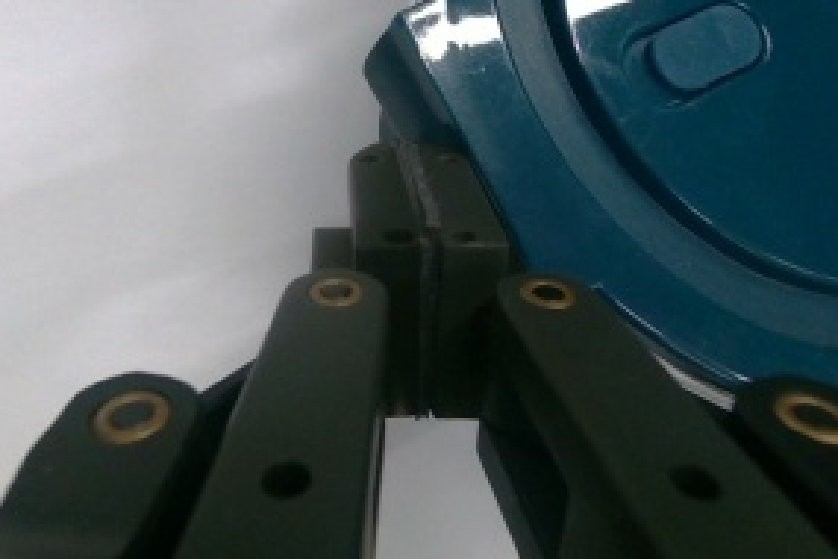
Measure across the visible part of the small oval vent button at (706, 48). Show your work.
Actual size ≈ 1.2 cm
Endpoints: (691, 17), (722, 80)
Size in the image = √((722 − 691)² + (80 − 17)²) = 70 px
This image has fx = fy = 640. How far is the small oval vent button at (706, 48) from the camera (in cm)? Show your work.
Depth = focal length × actual size / size in the image = 640 × 1.2 / 70 = 11.0 cm
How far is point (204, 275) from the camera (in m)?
0.147
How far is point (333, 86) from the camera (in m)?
0.164
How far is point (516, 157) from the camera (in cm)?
9.8
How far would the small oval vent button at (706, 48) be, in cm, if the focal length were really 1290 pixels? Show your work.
Depth = focal length × actual size / size in the image = 1290 × 1.2 / 70 = 22.1 cm
